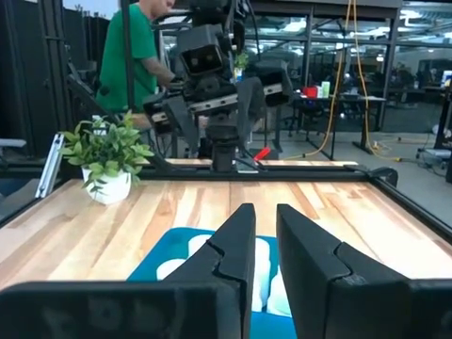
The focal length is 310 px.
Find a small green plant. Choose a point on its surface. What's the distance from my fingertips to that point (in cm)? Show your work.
Where the fingertips would meet: pixel (272, 220), depth ≈ 10.9 cm
Small green plant: pixel (109, 152), depth ≈ 56.5 cm
Ahead = object depth − fingertip depth = 56.5 − 10.9 = 45.6 cm
Right of the fingertips ≈ -25.6 cm
Down from the fingertips ≈ -4.9 cm
Total distance = √(ahead² + right² + down²) = √(45.6² + (-25.6)² + (-4.9)²) = 52.5 cm
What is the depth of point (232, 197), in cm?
64.7
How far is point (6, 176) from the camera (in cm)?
72.0
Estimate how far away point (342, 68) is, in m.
4.04
